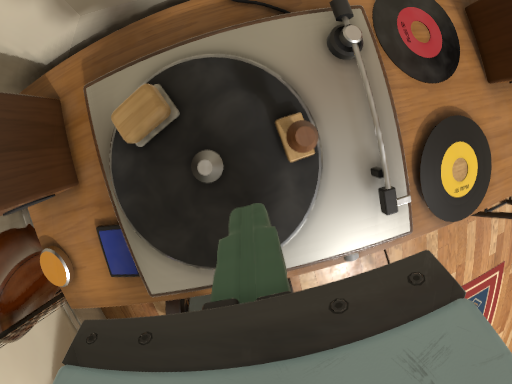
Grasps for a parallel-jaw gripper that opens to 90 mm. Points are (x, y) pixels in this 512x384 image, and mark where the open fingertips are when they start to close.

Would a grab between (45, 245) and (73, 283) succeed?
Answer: Yes

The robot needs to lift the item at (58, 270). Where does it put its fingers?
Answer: [[46, 244], [72, 284]]

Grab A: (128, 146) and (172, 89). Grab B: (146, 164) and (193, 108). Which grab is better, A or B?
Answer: A

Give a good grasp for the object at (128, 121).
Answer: [[133, 84], [164, 148]]

